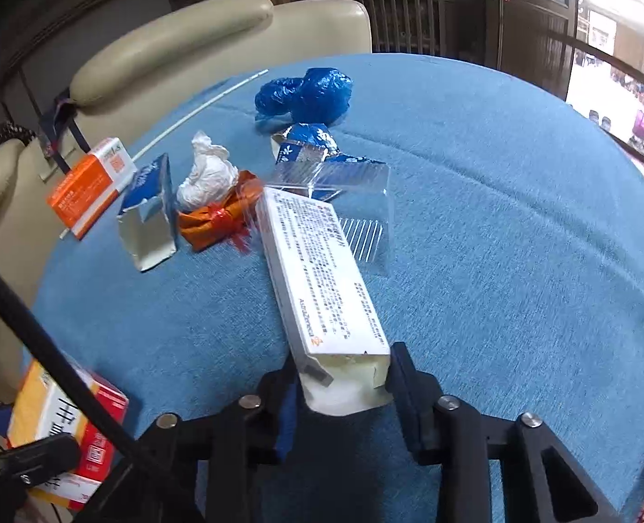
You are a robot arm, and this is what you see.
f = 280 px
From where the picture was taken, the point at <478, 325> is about 12.4 cm away.
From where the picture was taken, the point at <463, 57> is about 140.9 cm away.
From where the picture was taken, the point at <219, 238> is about 19.5 cm away.
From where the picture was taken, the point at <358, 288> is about 12.4 cm away.
